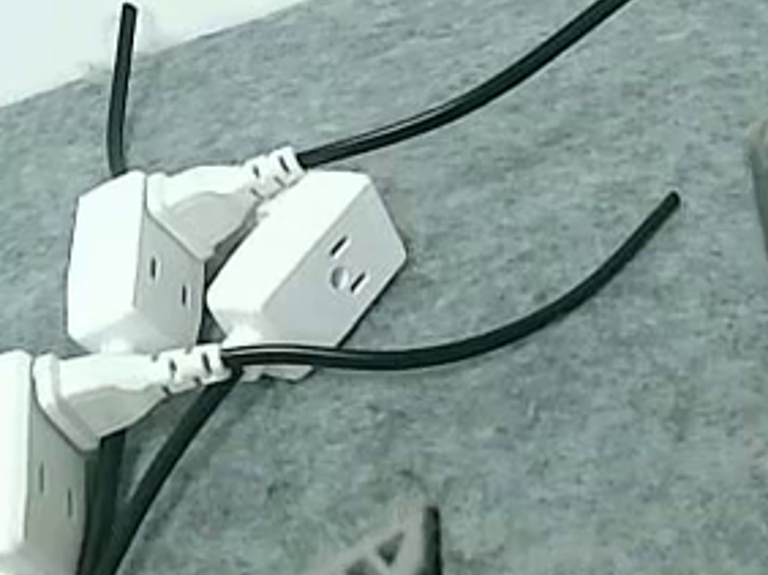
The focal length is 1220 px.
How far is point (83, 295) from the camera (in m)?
0.29
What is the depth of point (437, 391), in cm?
28.7
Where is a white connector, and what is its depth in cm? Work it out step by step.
Pixel: (322, 252)
Edge pixels: (249, 341), (373, 186)
Apparent span = √((373 - 249)² + (341 - 186)²) = 198 px
Actual span ≈ 5.0 cm
Depth = focal length × actual span / apparent span = 1220 × 5.0 / 198 = 30.8 cm
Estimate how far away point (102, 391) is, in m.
0.27
